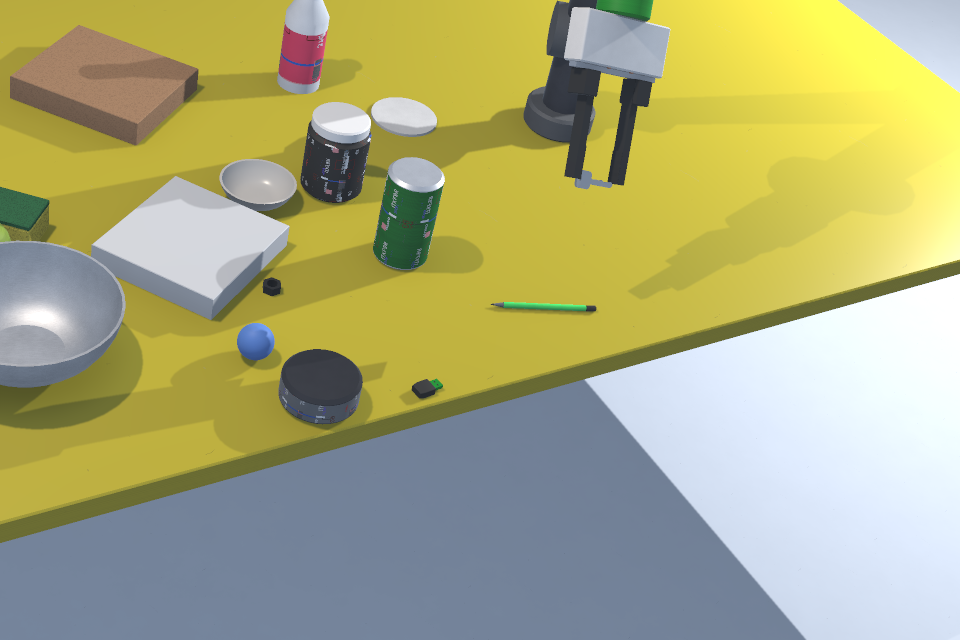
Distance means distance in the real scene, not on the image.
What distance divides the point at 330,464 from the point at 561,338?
782 mm

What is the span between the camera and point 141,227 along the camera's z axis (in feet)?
5.393

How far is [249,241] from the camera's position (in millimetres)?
1664

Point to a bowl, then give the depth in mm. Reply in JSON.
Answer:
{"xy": [257, 184], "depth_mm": 1794}

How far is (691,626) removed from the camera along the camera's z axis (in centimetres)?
225.8

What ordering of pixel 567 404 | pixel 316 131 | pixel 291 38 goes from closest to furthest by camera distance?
pixel 316 131 → pixel 291 38 → pixel 567 404

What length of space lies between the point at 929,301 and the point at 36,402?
7.013ft

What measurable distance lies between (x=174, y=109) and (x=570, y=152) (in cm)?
55.8

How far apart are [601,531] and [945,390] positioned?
2.884 ft

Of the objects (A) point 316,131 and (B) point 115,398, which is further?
(A) point 316,131

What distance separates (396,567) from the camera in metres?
2.229

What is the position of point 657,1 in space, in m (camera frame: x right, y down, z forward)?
(0.294, -0.527, 2.415)

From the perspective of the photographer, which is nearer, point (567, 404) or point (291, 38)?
point (291, 38)

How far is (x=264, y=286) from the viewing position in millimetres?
1640

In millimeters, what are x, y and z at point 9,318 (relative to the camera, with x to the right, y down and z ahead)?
(-491, -2, 1523)

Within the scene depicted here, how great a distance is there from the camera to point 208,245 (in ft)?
5.392

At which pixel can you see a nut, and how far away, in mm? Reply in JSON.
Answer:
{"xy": [271, 286], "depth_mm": 1658}

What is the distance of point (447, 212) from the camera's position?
183.8 cm

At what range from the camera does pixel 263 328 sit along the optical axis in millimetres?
1542
